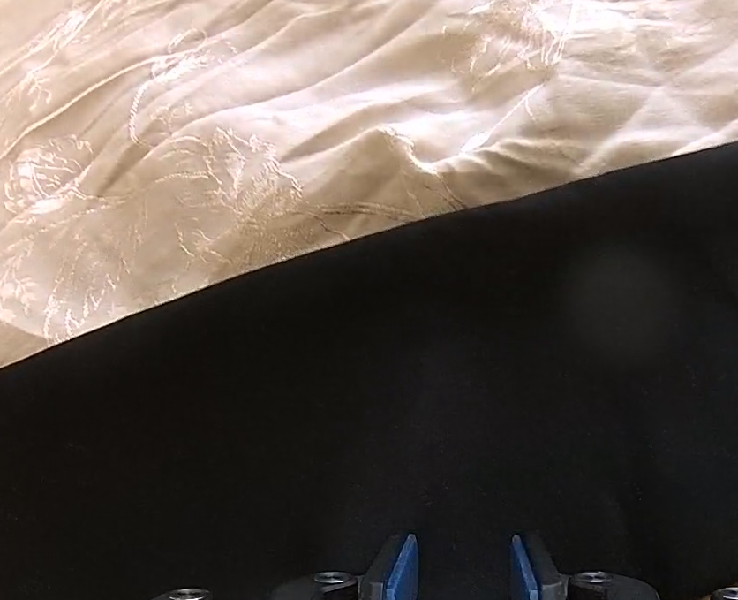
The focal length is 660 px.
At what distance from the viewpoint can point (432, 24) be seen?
262mm

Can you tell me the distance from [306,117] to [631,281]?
5.53 inches

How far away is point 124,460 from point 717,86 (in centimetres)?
24.4

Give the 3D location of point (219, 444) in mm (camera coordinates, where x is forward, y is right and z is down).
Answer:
(194, -47, 43)

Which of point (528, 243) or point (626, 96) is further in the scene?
point (626, 96)

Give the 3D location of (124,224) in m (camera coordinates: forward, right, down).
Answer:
(0.257, -0.101, -0.033)

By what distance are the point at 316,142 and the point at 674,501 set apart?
172mm

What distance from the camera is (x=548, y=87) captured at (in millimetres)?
223

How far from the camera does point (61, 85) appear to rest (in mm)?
325

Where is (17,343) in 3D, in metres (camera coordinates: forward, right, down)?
(0.247, -0.148, 0.013)

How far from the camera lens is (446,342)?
0.187m

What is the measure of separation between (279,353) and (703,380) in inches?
4.91

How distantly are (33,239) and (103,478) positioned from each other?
129mm

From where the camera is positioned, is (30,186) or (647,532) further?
(30,186)

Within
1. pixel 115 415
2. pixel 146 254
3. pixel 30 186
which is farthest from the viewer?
pixel 30 186

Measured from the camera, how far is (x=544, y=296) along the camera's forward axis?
0.184m

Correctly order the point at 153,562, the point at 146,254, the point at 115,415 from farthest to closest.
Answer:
the point at 146,254, the point at 115,415, the point at 153,562

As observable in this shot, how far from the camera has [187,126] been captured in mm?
268

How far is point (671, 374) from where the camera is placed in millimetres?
164

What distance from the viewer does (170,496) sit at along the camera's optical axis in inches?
7.52

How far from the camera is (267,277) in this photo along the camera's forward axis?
213 millimetres

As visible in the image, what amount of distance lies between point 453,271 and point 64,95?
25.0cm

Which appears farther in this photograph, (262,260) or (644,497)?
(262,260)
